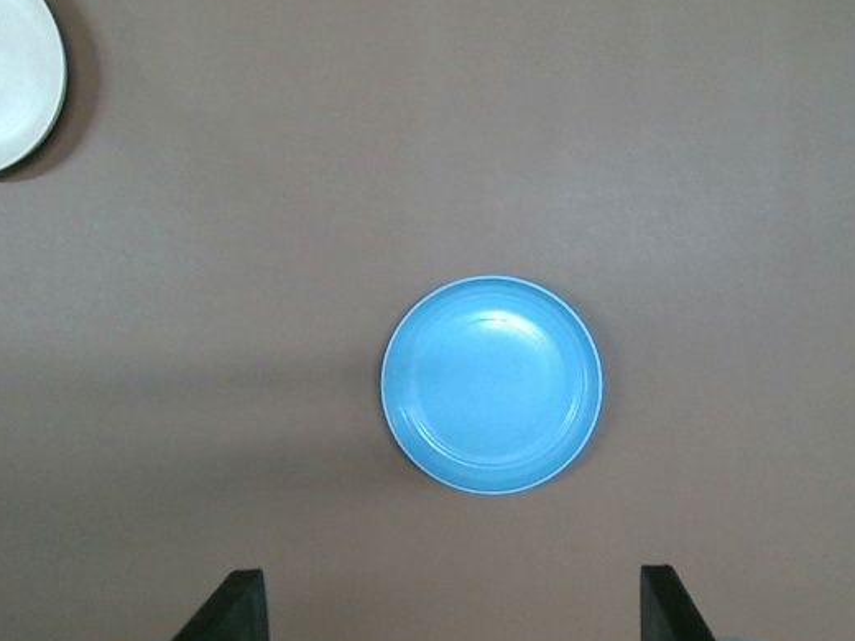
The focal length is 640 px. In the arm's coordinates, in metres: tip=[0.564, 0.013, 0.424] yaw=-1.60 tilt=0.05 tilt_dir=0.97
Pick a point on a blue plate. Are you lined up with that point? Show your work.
Blue plate: at (490, 382)
Where the gripper would land: (499, 368)
Offset right in the image: about -0.008 m
Offset up in the image: about -0.013 m
Image right, in the arm's axes = (cos(yaw), sin(yaw)) = (cos(-1.60), sin(-1.60)) = (-0.029, -1.000)
Image up, in the arm's axes = (-sin(yaw), cos(yaw)) = (1.000, -0.029)
Move = offset right * image right + offset up * image up = -0.008 * (-0.029, -1.000) + (-0.013) * (1.000, -0.029) = (-0.013, 0.008) m
New position = tip + move = (0.564, 0.013) + (-0.013, 0.008) = (0.551, 0.021) m
Length of the move = sqrt((-0.013)^2 + 0.008^2) = 0.015 m
Lined up (within 0.02 m)? 0.015 < 0.02, so yes
